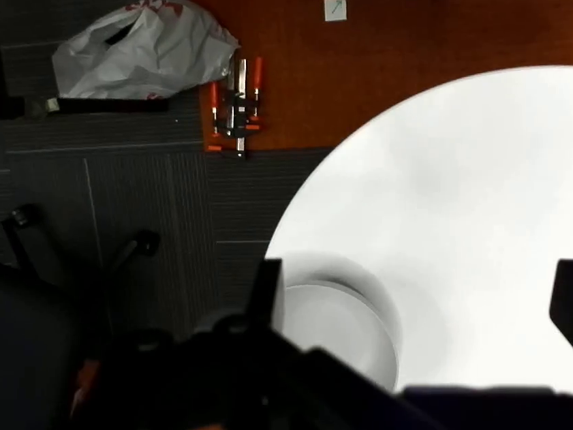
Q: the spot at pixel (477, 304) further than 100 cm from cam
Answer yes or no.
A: no
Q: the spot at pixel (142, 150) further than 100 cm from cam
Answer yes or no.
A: yes
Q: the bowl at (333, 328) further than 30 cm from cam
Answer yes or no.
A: yes
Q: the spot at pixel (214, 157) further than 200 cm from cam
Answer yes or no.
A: no
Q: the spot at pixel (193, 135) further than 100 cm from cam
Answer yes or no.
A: yes
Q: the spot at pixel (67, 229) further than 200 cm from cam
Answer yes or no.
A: no
